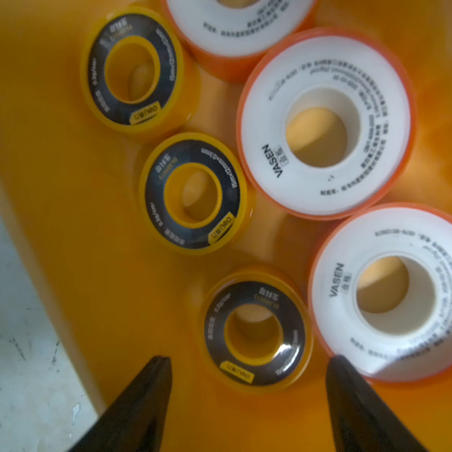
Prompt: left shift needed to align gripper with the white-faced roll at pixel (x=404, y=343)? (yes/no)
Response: no

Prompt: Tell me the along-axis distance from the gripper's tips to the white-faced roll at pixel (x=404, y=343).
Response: 0.4 in.

